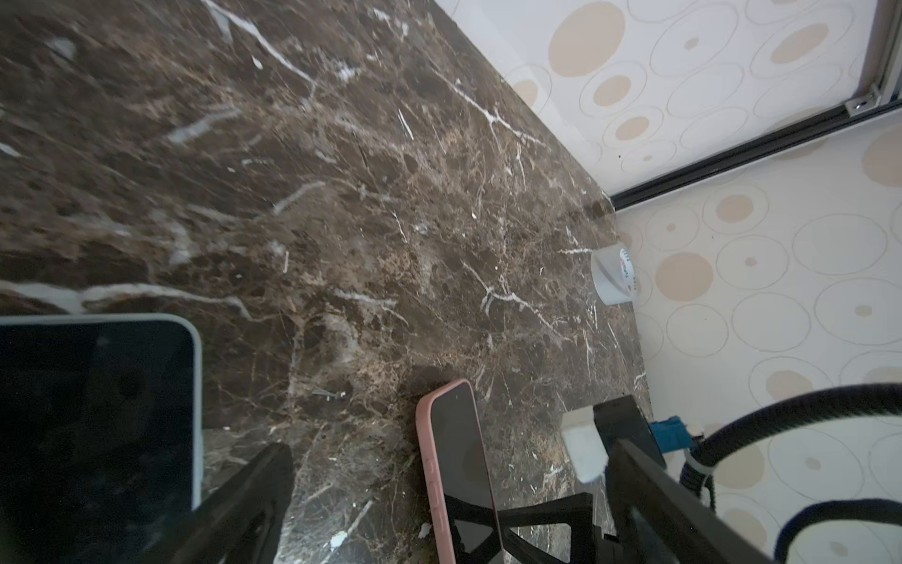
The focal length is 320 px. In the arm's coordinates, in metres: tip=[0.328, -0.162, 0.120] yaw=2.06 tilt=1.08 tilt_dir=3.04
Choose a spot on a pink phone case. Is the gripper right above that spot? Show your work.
Pink phone case: at (424, 408)
Going straight down, the gripper lands at: (296, 437)
Error right in the image ~ 0.072 m
Error up in the image ~ 0.014 m
Image right, in the arm's axes = (cos(yaw), sin(yaw)) = (cos(2.06), sin(2.06)) = (-0.470, 0.883)
Image up, in the arm's axes = (-sin(yaw), cos(yaw)) = (-0.883, -0.470)
Move = error right * image right + error up * image up = 0.072 * (-0.470, 0.883) + 0.014 * (-0.883, -0.470) = (-0.046, 0.057) m
Target = tip + move = (0.328, -0.162) + (-0.046, 0.057) = (0.282, -0.105) m
Distance to move = sqrt((-0.046)**2 + 0.057**2) = 0.073 m
Lined up (within 0.02 m)? 0.073 >= 0.02, so no
